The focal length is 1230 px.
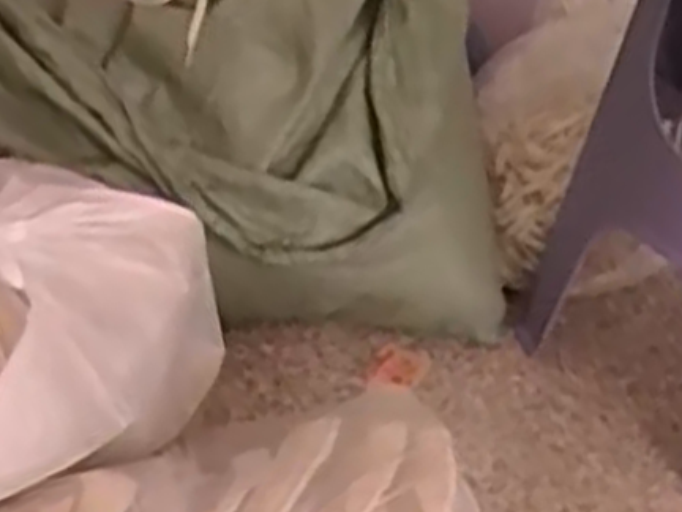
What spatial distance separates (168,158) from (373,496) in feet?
1.39

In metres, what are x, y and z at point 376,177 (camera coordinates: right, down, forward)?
(0.034, -0.074, 1.164)

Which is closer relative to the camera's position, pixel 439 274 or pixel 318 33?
pixel 318 33

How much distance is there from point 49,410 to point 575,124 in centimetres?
70.3

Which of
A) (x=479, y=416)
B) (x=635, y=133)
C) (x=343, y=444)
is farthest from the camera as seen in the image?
(x=479, y=416)

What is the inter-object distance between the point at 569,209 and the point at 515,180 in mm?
105

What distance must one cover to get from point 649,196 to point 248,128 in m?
0.37

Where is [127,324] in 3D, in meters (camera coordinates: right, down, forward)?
(-0.147, 0.047, 0.859)

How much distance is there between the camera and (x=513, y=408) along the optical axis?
123.9cm

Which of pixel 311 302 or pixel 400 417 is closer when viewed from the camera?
pixel 400 417

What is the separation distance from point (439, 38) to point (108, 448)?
0.55 meters

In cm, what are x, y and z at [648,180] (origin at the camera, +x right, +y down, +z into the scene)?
(28.2, -6.9, 111.8)

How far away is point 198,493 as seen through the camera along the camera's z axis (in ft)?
2.84

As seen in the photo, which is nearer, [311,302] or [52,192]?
[52,192]

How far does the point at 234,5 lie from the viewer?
1.12 m

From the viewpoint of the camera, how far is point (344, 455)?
86.0 centimetres

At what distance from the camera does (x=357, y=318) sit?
129.4 cm

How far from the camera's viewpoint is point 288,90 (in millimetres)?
1104

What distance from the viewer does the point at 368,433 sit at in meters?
0.88

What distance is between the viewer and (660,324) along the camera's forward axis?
1.36 m

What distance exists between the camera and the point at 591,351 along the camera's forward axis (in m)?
1.30

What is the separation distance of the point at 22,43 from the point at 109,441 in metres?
0.43

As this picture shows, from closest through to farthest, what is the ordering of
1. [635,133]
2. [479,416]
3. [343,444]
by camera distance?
[343,444] < [635,133] < [479,416]
